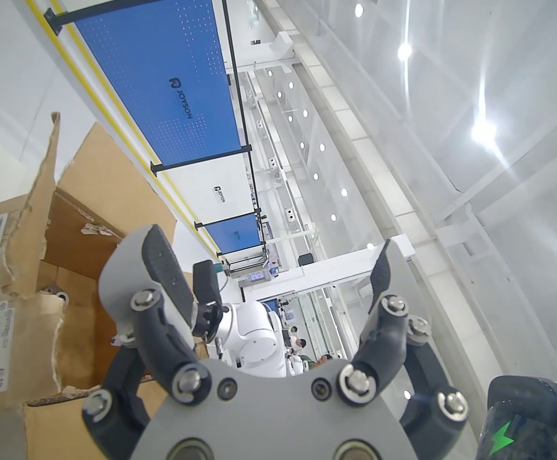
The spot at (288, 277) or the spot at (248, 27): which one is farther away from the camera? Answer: spot at (248, 27)
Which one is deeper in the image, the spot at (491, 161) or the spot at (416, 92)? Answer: spot at (416, 92)
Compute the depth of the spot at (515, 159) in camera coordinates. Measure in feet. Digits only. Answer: 10.6
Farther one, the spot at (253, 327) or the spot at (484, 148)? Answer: spot at (484, 148)
